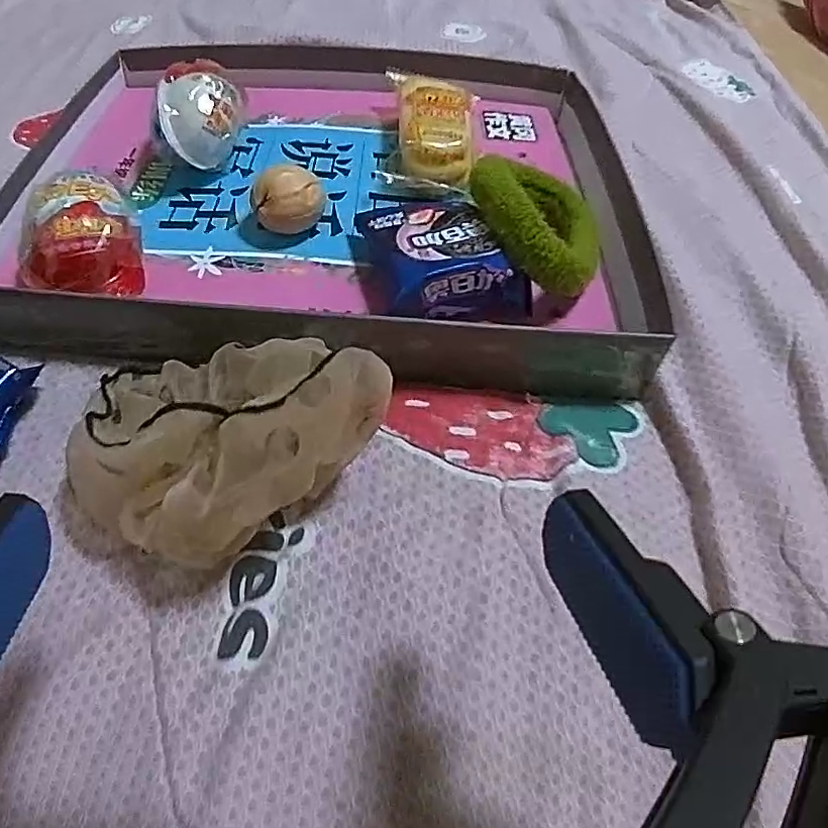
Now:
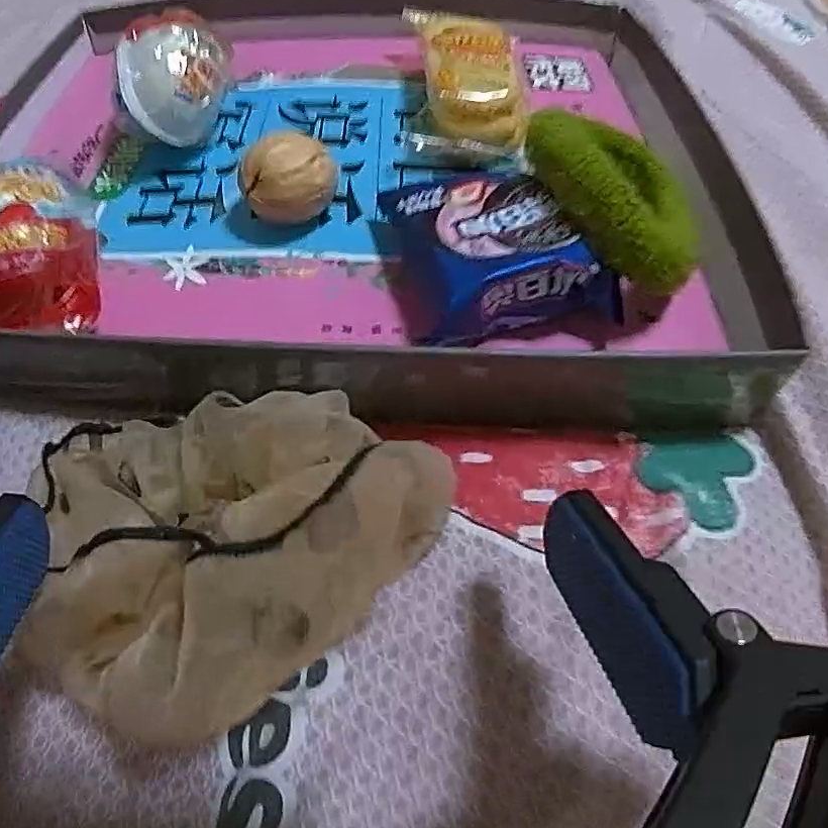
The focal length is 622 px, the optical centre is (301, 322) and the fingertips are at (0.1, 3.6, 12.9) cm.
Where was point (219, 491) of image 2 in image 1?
[236, 397]
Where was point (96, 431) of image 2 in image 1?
[138, 372]
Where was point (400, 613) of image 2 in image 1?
[356, 498]
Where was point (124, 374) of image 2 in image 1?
[157, 335]
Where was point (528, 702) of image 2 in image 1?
[448, 564]
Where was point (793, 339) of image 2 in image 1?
[663, 328]
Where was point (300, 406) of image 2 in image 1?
[292, 346]
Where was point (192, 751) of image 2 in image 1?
[202, 596]
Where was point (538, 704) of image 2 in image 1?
[455, 566]
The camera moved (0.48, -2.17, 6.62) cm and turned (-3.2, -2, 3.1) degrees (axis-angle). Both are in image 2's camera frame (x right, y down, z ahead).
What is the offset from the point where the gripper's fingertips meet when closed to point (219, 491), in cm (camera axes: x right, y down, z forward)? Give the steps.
Same point in image 1: (236, 397)
Lens distortion: small
Without the rotation = (236, 397) rotated by (3.2, 2, -3.1) degrees = (261, 365)
Parallax in y = 365 - 491 = -126 px
Pixels from centre = 365 - 322 = 43 px
Depth = (focal length * move down - pixels from centre * move ahead) / parallax = (622 * (-2.17) - 43 * 6.62) / (-126) = (-1349.74 - 284.66) / (-126) = -1634.4 / (-126) = 13.0 cm
Right of the camera = (x - centre x) * depth / focal length = (219 - 301) * 13.0 / 622 = -1.7 cm
Down from the camera = (y - centre y) * depth / focal length = (491 - 322) * 13.0 / 622 = 3.5 cm
From the fingertips = (right, down, depth) - fingertips = (-1.7, 3.5, 13.0) - (0.1, 3.6, 12.9) = (-1.8, -0.1, 0.1) cm
Would closing now pinch that exact spot? yes
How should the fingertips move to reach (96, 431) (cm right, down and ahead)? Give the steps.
Same point in image 1: (138, 372)
Lens distortion: small
Without the rotation = (138, 372) rotated by (3.2, 2, -3.1) degrees = (163, 345)
Parallax in y = 345 - 431 = -86 px
Pixels from centre = 345 - 322 = 23 px
Depth = (focal length * move down - pixels from centre * move ahead) / parallax = (622 * (-2.17) - 23 * 6.62) / (-86) = (-1349.74 - 152.26) / (-86) = -1502 / (-86) = 17.5 cm
Right of the camera: about -6.0 cm
Down from the camera: about 3.2 cm
From the fingertips = (right, down, depth) - fingertips = (-6.0, 3.2, 17.5) - (0.1, 3.6, 12.9) = (-6.1, -0.4, 4.6) cm
Would closing now pinch that exact spot? no
